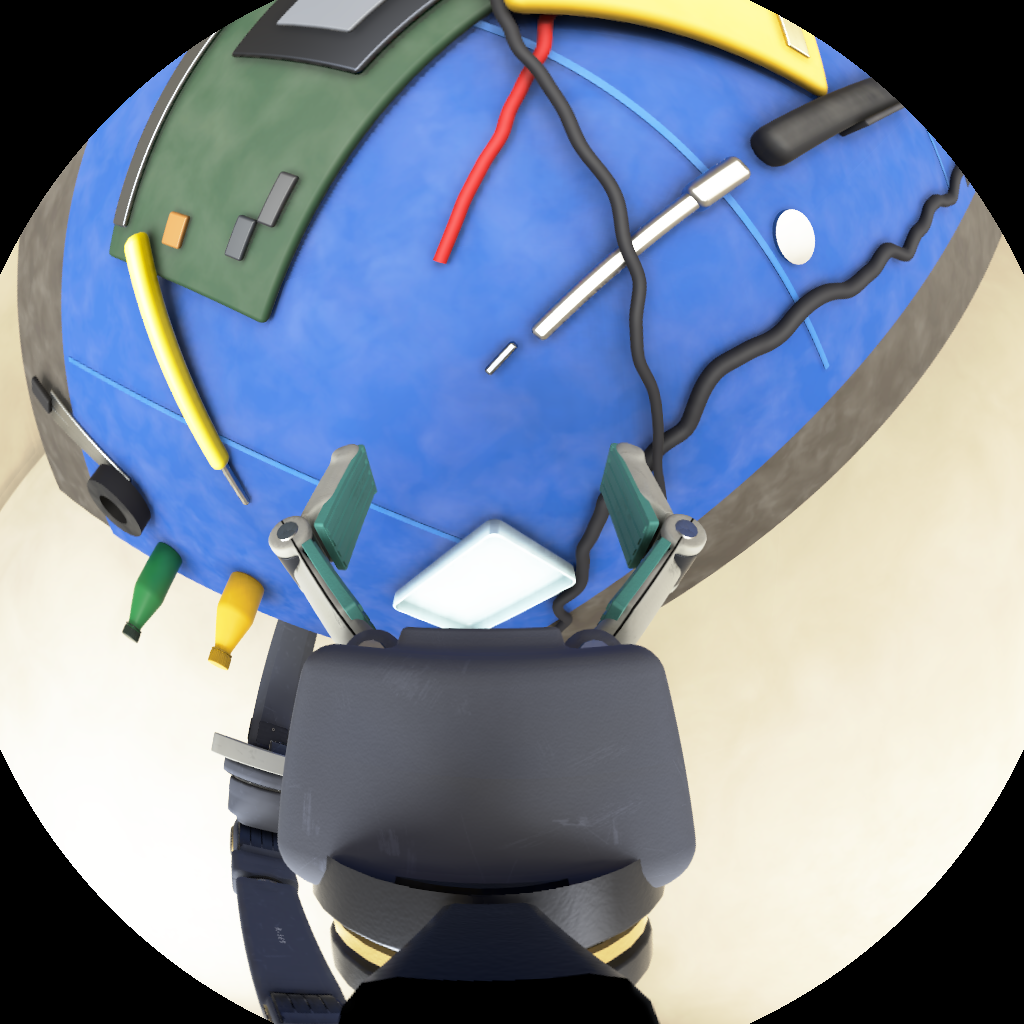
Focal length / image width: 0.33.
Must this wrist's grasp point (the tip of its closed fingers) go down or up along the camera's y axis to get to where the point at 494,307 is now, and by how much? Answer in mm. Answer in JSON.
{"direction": "up", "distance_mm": 101}

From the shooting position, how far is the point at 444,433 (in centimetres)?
23.6

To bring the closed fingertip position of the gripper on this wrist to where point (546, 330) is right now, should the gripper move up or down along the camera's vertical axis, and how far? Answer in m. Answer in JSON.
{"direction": "up", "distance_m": 0.085}

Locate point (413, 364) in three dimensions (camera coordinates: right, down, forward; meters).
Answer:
(-0.063, -0.094, 0.197)

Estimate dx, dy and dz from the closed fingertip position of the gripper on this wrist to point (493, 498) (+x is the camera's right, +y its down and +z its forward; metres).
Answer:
(-0.005, 0.008, 0.149)

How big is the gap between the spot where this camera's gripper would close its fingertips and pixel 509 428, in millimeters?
110

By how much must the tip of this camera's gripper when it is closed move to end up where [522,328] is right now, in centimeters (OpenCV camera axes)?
(1.6, -9.2, 5.1)

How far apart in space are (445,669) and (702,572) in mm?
444

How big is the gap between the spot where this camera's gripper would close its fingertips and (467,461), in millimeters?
124

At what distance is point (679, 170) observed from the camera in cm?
10.6

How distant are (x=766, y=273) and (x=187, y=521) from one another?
0.61 meters

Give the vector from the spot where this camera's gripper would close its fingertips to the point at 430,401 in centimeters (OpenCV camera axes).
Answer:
(-4.5, -5.6, 8.3)

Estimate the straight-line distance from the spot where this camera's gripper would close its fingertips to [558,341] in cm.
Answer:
11.1

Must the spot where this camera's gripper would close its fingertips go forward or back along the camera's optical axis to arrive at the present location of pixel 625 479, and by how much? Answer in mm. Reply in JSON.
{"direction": "back", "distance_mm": 20}

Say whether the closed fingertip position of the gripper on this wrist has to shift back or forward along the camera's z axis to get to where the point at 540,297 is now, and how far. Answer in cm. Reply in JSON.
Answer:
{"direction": "forward", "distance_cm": 3.7}

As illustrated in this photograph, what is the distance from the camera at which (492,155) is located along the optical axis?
10.4cm

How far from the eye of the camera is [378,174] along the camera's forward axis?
108mm

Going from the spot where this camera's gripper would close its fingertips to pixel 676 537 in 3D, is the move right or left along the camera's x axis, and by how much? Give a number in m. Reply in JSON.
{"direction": "right", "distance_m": 0.058}

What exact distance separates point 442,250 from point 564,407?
13.1 centimetres

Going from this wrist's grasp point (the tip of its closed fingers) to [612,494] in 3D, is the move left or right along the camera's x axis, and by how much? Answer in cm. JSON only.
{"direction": "right", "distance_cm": 4.9}
